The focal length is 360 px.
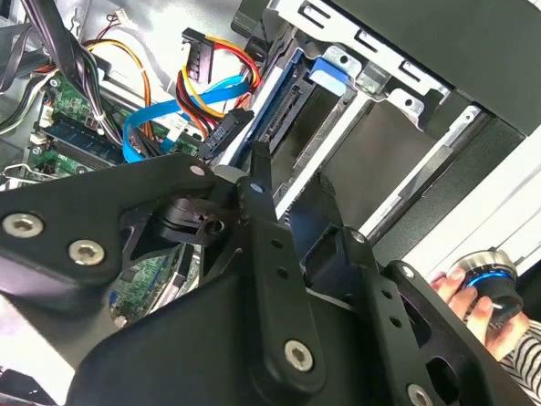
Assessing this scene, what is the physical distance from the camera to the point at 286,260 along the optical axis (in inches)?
3.36

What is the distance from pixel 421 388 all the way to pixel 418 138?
0.15 m

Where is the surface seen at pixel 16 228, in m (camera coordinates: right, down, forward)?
(-0.044, 0.004, 0.062)

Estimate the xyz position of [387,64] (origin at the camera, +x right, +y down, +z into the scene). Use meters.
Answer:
(0.047, -0.055, 0.145)

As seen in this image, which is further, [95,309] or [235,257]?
[235,257]

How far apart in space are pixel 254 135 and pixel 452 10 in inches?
3.86

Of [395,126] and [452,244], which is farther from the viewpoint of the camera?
[452,244]

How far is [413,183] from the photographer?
6.91 inches

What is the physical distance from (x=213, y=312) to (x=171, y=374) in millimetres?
16

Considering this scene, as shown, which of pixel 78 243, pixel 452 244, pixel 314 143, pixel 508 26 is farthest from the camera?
pixel 452 244

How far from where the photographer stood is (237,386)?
0.06 meters

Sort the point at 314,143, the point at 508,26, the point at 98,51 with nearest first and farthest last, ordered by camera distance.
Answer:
the point at 508,26, the point at 314,143, the point at 98,51

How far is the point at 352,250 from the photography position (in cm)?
11.3

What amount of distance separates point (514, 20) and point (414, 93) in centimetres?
4.2

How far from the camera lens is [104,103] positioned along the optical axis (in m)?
0.25

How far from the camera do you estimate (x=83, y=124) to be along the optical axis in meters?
0.32

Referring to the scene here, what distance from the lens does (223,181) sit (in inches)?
4.53

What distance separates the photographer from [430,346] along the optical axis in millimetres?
103

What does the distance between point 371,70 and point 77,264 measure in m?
0.15

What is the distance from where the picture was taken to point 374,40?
0.14 metres

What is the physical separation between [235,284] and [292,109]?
0.11 metres

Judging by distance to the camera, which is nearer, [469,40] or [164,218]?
[164,218]

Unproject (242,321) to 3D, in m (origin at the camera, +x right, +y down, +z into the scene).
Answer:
(-0.006, 0.024, 0.072)
